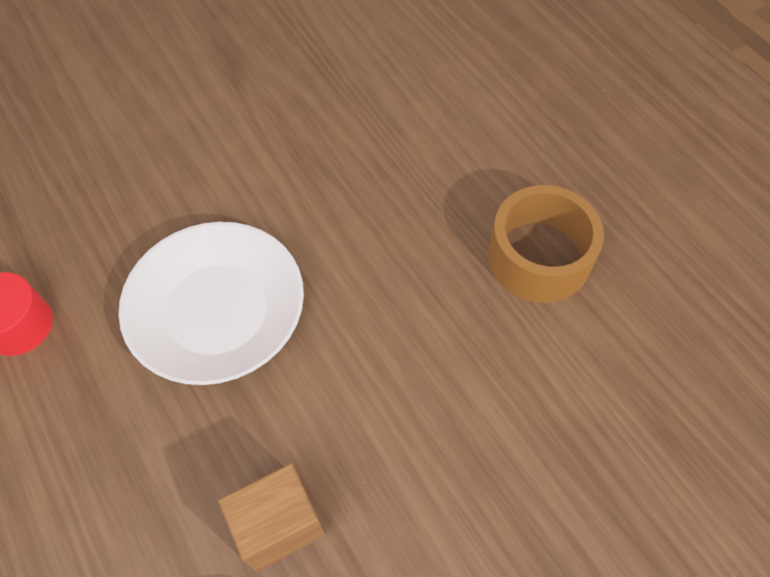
Query: please estimate depth for the block at (271, 518)
Round it. Answer in a sentence.
Result: From the lens, the block at (271, 518) is about 0.50 meters away.
Query: Determine the distance from the surface at (277, 552) to the block at (271, 518). Round it. Answer in a sentence.
Result: Taking depth into account, the surface at (277, 552) and the block at (271, 518) are 0.04 meters apart.
Query: Distance of the plate at (210, 303) from the lens? Round it. Answer in a sentence.
Result: The plate at (210, 303) is at a depth of 0.64 meters.
Query: checking depth order, the surface at (103, 561) or the surface at (389, 219) nearer the camera? Answer in a sentence.
Result: Weighing the surface at (103, 561) against the surface at (389, 219) for camera distance, the nearer is the surface at (103, 561).
Query: What's the distance from my viewpoint to the surface at (286, 285)? Round it. Answer in a sentence.
Result: The surface at (286, 285) is at a depth of 0.64 meters.
Query: How far does the camera sit from the surface at (106, 77)? Round it. Answer in a sentence.
Result: In camera coordinates, the surface at (106, 77) has a depth of 0.78 meters.
